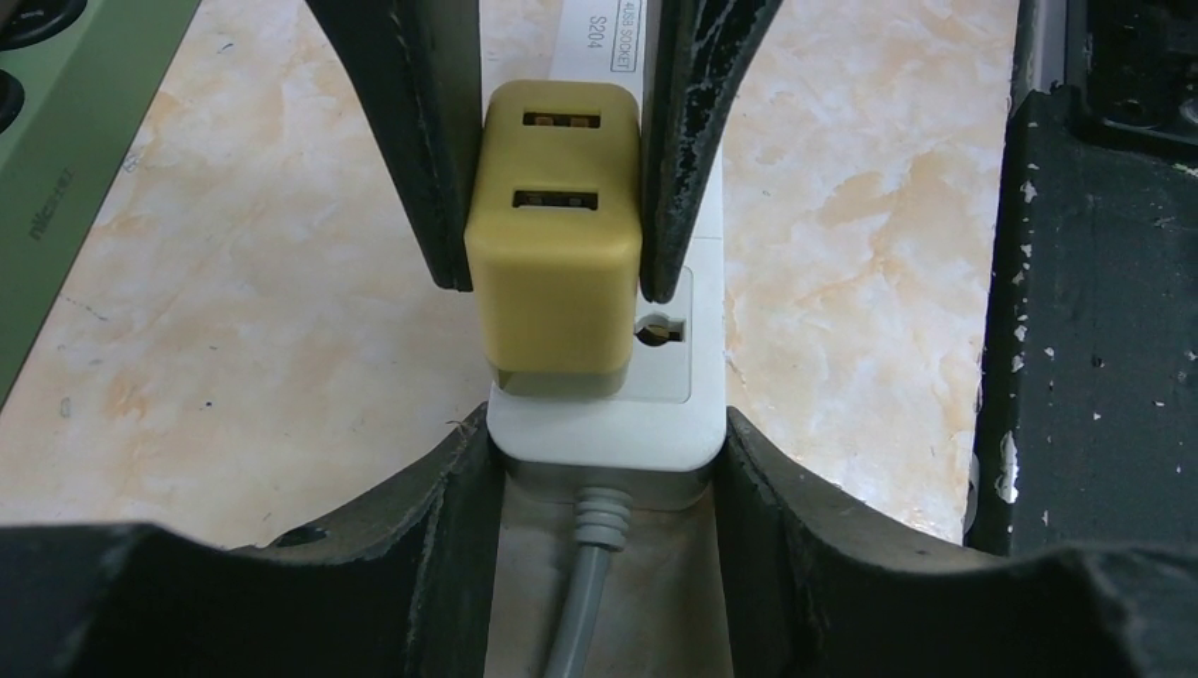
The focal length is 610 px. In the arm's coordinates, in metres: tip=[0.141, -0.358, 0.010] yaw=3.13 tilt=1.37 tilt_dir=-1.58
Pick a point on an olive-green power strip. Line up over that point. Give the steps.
Olive-green power strip: at (85, 48)
Going straight down, the gripper lands at: (608, 417)
Offset right in the picture ≈ -0.157 m
Offset up in the picture ≈ 0.110 m
Picture right, in the arm's axes = (cos(yaw), sin(yaw)) = (cos(3.13), sin(3.13)) = (-1.000, 0.012)
Picture up, in the arm's axes = (-sin(yaw), cos(yaw)) = (-0.012, -1.000)
Move = offset right · picture right + offset up · picture up = -0.157 · (-1.000, 0.012) + 0.110 · (-0.012, -1.000) = (0.156, -0.112) m
Target = tip + move = (0.141, -0.358) + (0.156, -0.112) = (0.297, -0.470) m
Length of the move = √(0.156² + (-0.112)²) = 0.192 m
Lined up to begin with (within 0.02 m)? 0.192 ≥ 0.02, so no
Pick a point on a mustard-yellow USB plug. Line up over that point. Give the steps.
Mustard-yellow USB plug: at (555, 211)
Going straight down, the gripper lands at: (608, 417)
Offset right in the picture ≈ -0.006 m
Offset up in the picture ≈ 0.003 m
Picture right, in the arm's axes = (cos(yaw), sin(yaw)) = (cos(3.13), sin(3.13)) = (-1.000, 0.012)
Picture up, in the arm's axes = (-sin(yaw), cos(yaw)) = (-0.012, -1.000)
Move = offset right · picture right + offset up · picture up = -0.006 · (-1.000, 0.012) + 0.003 · (-0.012, -1.000) = (0.006, -0.003) m
Target = tip + move = (0.141, -0.358) + (0.006, -0.003) = (0.147, -0.361) m
Length of the move = √(0.006² + (-0.003)²) = 0.007 m
Lined up to begin with (within 0.02 m)? 0.007 < 0.02, so yes
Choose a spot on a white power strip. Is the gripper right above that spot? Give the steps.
White power strip: at (635, 441)
Going straight down, the gripper lands at: (608, 417)
Offset right in the picture ≈ 0.006 m
Offset up in the picture ≈ -0.015 m
Picture right, in the arm's axes = (cos(yaw), sin(yaw)) = (cos(3.13), sin(3.13)) = (-1.000, 0.012)
Picture up, in the arm's axes = (-sin(yaw), cos(yaw)) = (-0.012, -1.000)
Move = offset right · picture right + offset up · picture up = 0.006 · (-1.000, 0.012) + (-0.015) · (-0.012, -1.000) = (-0.006, 0.015) m
Target = tip + move = (0.141, -0.358) + (-0.006, 0.015) = (0.135, -0.343) m
Length of the move = √((-0.006)² + 0.015²) = 0.016 m
Lined up (within 0.02 m)? 0.016 < 0.02, so yes
